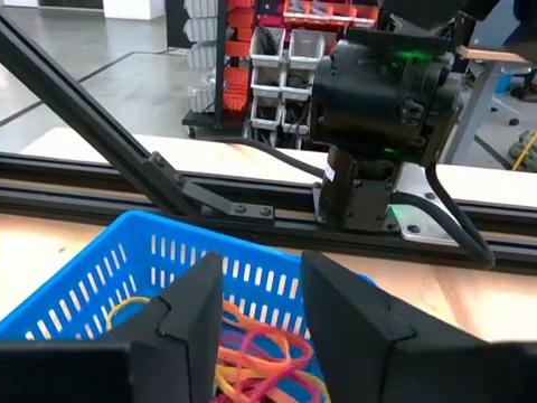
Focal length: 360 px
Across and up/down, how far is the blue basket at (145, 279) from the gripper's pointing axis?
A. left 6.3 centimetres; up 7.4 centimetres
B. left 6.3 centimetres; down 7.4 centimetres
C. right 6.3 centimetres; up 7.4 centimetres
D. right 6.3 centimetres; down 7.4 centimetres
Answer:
B
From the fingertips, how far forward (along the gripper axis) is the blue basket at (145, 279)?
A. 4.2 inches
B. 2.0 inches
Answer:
A
